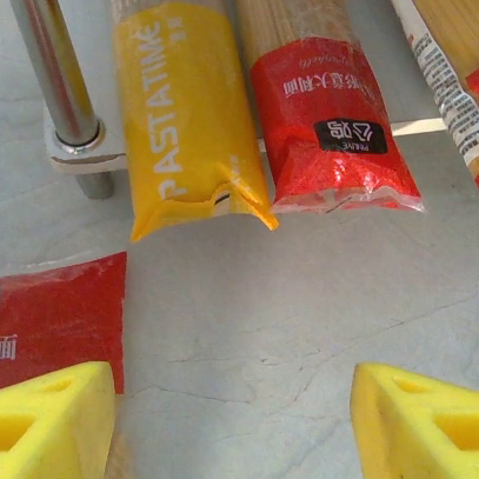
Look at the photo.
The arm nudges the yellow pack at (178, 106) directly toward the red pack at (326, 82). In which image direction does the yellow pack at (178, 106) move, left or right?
right
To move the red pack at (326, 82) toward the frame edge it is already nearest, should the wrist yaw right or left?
left
